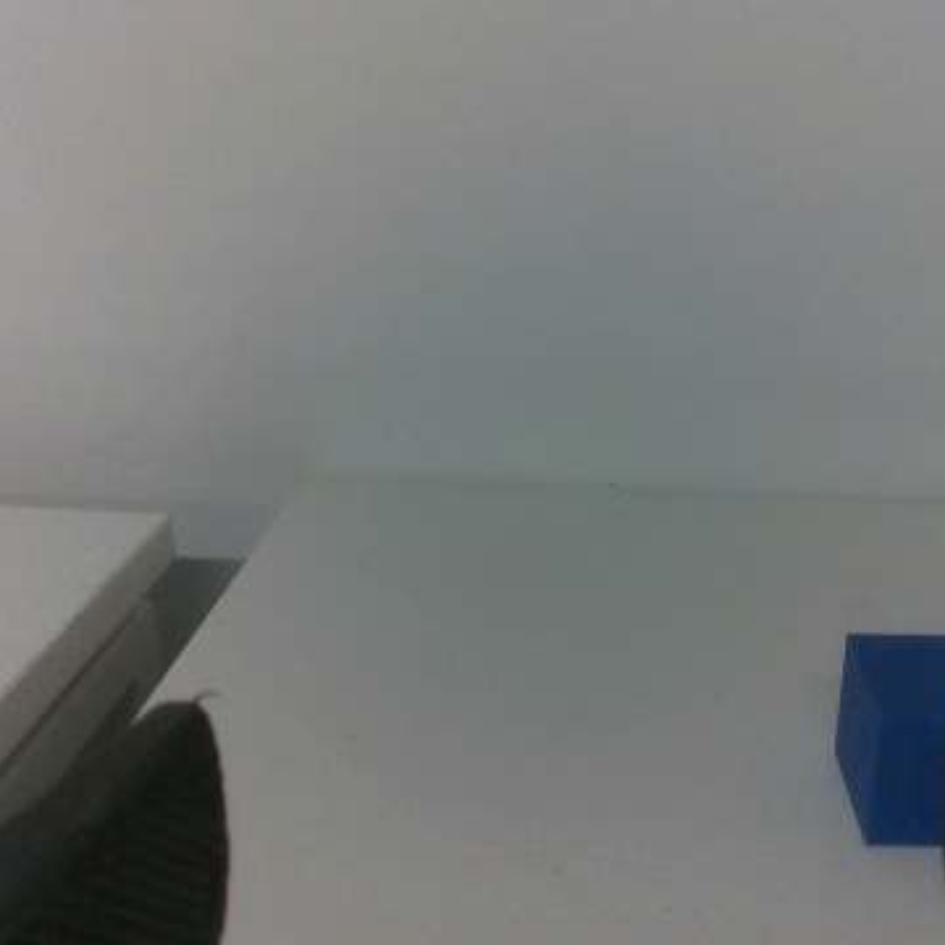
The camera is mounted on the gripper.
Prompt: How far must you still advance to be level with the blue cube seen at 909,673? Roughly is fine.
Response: Estimated 25 cm.

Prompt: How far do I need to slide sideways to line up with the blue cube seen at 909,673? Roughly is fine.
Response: For the blue cube seen at 909,673: 12 cm right.

